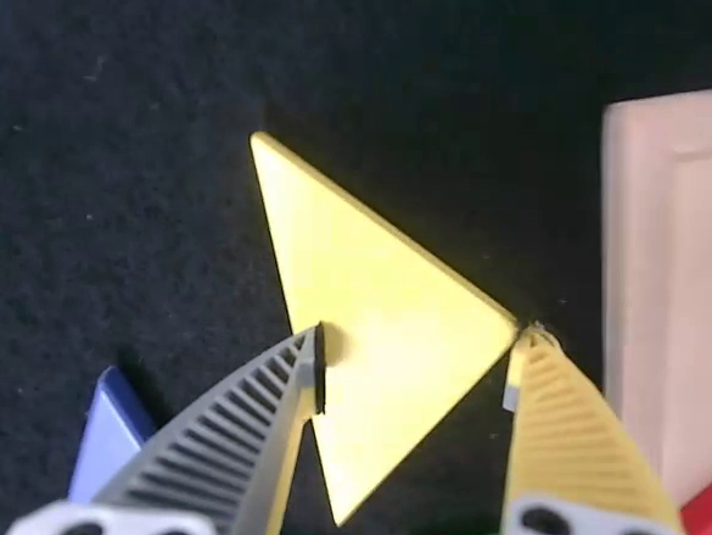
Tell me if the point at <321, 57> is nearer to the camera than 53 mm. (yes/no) no
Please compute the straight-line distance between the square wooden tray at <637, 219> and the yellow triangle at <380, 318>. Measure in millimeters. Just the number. 53
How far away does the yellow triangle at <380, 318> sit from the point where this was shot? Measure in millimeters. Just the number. 115
